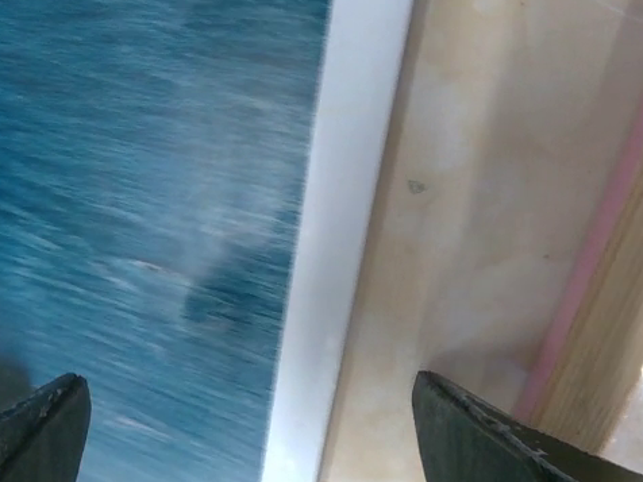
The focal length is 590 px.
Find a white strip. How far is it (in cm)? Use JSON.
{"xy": [372, 8], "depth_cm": 12.1}
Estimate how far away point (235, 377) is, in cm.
16.9
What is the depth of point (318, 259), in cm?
14.6
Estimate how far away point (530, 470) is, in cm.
8.6
